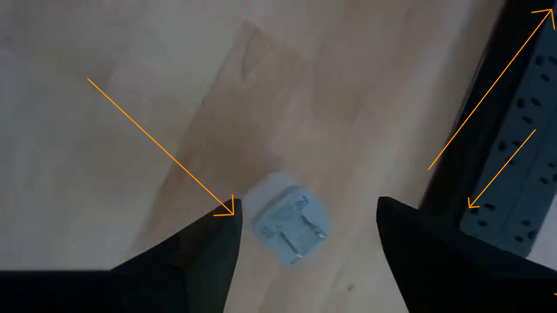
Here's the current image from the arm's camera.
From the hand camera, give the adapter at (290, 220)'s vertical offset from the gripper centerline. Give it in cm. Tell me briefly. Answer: Looks like 2.0 centimeters down.
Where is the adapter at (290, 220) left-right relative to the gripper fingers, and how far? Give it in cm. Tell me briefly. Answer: 0.6 centimeters left, approximately.
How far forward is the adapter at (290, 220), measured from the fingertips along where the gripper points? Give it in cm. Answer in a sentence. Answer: It's 2.1 centimeters.
